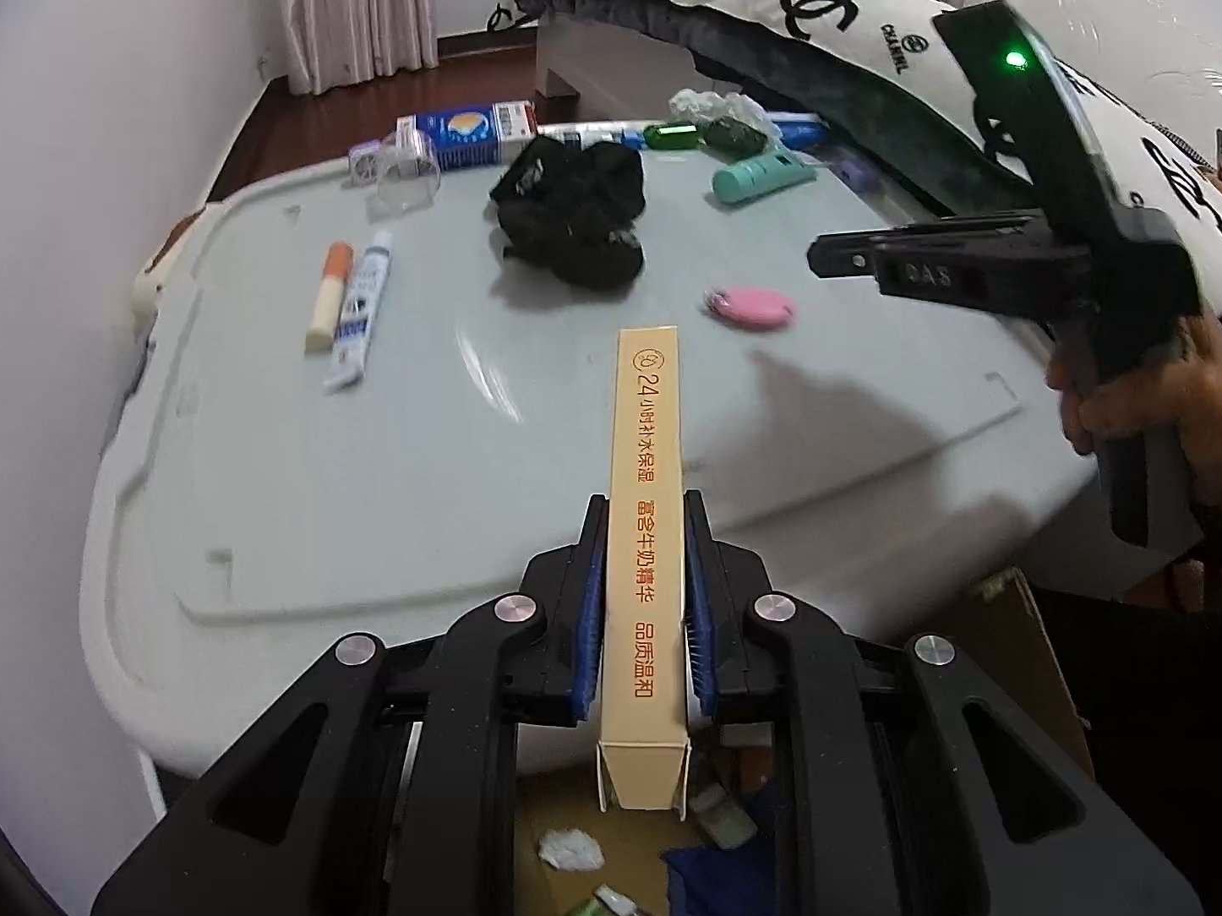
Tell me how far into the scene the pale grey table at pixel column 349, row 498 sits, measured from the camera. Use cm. roughly 20 centimetres
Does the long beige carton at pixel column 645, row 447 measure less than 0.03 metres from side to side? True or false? true
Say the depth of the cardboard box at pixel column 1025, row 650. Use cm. roughly 23 centimetres
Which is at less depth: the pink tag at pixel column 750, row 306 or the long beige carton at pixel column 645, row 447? the long beige carton
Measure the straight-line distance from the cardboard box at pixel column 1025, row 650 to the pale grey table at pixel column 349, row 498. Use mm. roughly 388 millimetres
